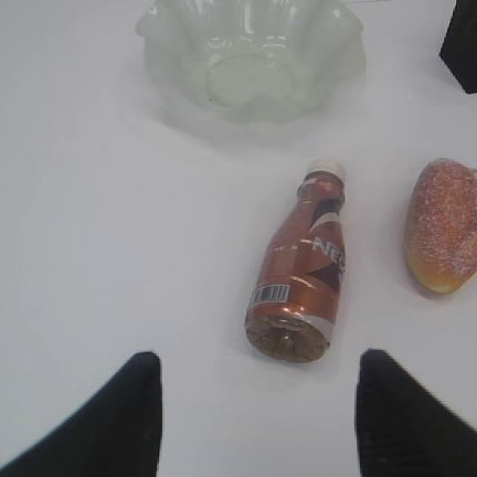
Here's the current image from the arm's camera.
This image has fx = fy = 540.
Prompt: how far till the fingertips are even with the bottle at (x=299, y=279)
Response: Still 21 cm.

Prompt: Is the closest approach of the TCP's axis to the bottle at (x=299, y=279) within 4 cm? Yes or no?
Response: No.

